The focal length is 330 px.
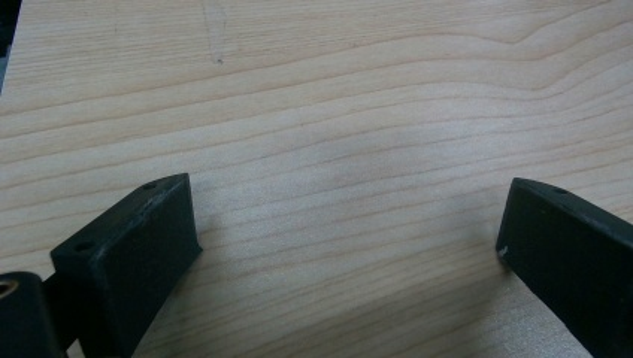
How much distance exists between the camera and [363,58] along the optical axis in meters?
0.131

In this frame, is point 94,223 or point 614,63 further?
point 614,63

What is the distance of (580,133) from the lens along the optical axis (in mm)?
117

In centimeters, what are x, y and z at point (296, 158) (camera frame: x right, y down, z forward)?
(-0.7, -0.7, 11.2)

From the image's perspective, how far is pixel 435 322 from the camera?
90 mm

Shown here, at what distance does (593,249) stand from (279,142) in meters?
0.089

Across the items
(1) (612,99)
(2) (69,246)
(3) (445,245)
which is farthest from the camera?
(1) (612,99)

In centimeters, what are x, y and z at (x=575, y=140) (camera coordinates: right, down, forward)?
(9.4, -1.4, 11.6)

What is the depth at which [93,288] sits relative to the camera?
57 mm

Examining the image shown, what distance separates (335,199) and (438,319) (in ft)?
0.151

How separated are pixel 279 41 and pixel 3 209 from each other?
11.3cm

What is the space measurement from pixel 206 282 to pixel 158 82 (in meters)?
0.079

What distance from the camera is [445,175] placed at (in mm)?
110

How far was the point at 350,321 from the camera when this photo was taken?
9.0 centimetres

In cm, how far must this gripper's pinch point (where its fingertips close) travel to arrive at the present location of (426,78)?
5.9

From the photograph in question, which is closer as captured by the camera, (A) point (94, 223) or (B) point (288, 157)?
(A) point (94, 223)

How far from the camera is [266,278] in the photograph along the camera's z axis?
0.095m

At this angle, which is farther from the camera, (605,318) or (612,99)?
(612,99)

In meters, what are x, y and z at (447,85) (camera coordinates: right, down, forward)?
(0.051, -0.036, 0.125)

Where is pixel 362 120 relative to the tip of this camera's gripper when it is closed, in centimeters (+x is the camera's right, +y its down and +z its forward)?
(0.7, -2.9, 0.5)

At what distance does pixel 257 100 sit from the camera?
12.1 centimetres

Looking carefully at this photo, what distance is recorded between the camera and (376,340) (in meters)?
0.088

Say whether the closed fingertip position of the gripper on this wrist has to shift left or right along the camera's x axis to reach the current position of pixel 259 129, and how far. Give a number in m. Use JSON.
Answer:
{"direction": "left", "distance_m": 0.030}

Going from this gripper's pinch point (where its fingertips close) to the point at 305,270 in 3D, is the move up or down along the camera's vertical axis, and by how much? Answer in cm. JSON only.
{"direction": "down", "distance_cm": 2.0}

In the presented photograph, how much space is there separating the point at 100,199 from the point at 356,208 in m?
0.083

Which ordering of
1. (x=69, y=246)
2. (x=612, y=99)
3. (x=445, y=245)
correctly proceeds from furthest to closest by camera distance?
1. (x=612, y=99)
2. (x=445, y=245)
3. (x=69, y=246)
